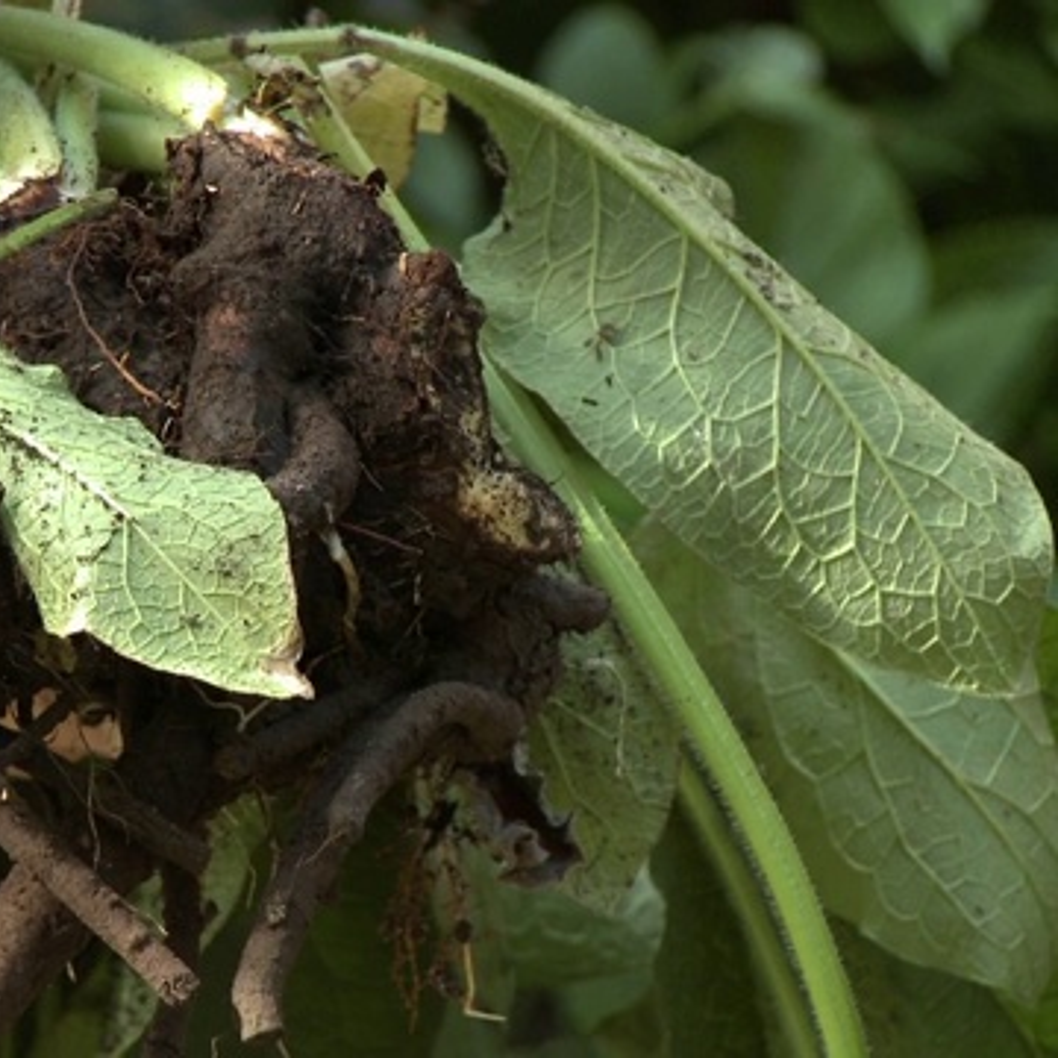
the green leaf @ (742, 395) len = 22.8 cm
distance camera to the green leaf @ (742, 395) = 105.2 cm
range to the yellowing leaf @ (127, 527) = 90.0 cm
grip width for the plant root @ (345, 821) = 1.4 cm
the plant root @ (345, 821) range from camera = 91.3 cm
